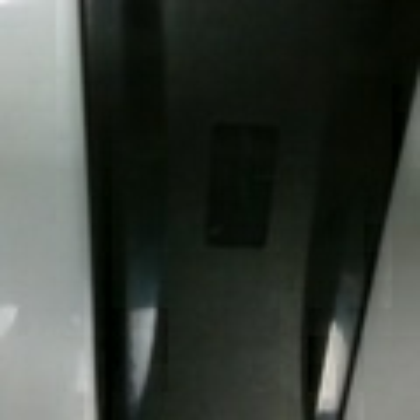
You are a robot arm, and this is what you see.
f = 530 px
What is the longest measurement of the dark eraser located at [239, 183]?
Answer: I'd put the dark eraser located at [239, 183] at 2.0 cm.
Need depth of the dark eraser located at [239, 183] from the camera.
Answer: 8.3 cm from the camera.
